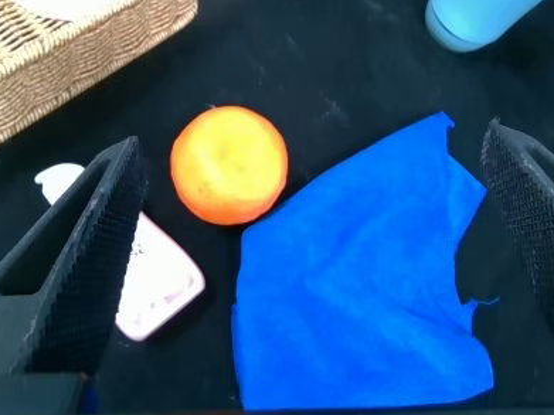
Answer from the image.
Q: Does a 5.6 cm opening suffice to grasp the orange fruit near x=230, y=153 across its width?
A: No.
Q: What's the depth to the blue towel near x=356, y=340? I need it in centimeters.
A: 26.8 cm.
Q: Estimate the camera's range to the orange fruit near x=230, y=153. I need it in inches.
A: Estimated at 10.7 in.
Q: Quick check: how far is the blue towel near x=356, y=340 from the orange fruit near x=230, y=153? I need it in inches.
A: 5.2 in
